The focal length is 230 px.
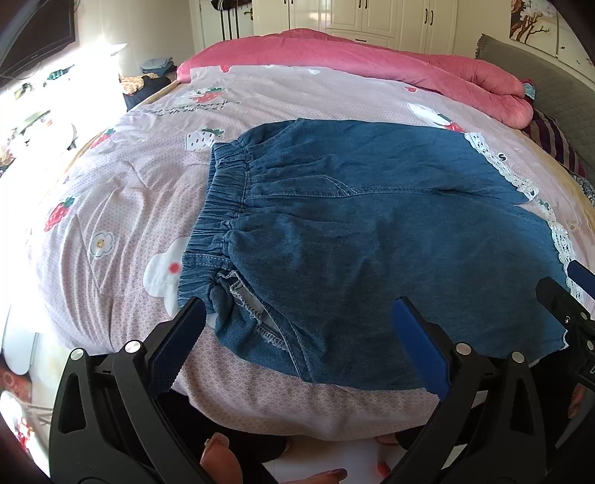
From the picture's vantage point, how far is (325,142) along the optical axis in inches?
11.04

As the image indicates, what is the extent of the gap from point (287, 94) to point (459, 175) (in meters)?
0.389

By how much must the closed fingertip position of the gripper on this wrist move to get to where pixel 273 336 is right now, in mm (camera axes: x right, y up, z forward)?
(-14, -28, 5)

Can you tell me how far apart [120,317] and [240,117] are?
1.203 feet

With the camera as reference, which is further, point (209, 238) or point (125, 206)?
point (125, 206)

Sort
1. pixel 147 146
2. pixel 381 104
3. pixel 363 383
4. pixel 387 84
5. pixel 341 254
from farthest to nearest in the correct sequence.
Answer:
1. pixel 387 84
2. pixel 381 104
3. pixel 147 146
4. pixel 341 254
5. pixel 363 383

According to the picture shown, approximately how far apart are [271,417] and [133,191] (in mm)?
299

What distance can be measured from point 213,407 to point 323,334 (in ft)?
0.332

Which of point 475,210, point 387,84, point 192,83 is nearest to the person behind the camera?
point 475,210

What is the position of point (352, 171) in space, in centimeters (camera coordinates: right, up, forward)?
(6.1, 7.3, 24.1)

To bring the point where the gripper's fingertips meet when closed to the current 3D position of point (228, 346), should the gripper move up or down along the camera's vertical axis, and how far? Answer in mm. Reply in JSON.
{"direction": "down", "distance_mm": 38}

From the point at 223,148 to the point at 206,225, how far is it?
0.420 ft

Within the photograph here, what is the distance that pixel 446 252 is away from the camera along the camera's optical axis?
0.555 ft

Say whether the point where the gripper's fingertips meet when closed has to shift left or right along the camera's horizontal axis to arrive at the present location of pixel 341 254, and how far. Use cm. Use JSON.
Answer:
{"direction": "right", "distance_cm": 3.3}

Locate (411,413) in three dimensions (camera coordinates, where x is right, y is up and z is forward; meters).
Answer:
(0.090, -0.139, 0.124)

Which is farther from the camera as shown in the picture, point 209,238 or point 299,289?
point 209,238

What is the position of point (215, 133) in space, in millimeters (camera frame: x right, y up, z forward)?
(-133, 171, 329)

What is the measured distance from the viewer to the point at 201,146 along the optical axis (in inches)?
11.96

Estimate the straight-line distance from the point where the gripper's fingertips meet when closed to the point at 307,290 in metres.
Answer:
0.017

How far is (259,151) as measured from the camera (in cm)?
25.8

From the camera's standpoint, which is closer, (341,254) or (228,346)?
(228,346)

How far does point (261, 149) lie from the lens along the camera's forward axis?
260 millimetres

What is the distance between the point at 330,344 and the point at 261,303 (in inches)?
2.01

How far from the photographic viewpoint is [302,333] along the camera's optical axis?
131 millimetres

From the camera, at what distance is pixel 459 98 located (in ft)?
1.815

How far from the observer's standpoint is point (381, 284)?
15.4 cm

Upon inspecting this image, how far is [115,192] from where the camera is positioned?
24.0 centimetres
